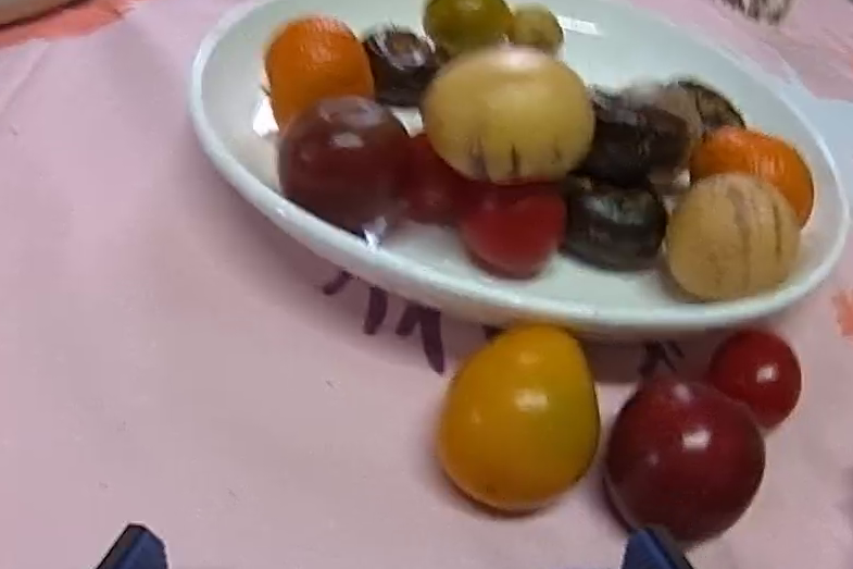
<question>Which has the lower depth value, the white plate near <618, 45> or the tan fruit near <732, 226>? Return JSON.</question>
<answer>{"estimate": "tan fruit"}</answer>
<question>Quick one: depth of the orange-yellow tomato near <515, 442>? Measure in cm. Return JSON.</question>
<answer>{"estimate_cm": 14.1}</answer>
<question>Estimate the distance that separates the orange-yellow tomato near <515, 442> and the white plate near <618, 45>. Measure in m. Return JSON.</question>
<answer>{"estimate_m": 0.255}</answer>
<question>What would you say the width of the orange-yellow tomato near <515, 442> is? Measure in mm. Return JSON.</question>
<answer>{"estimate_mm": 38}</answer>
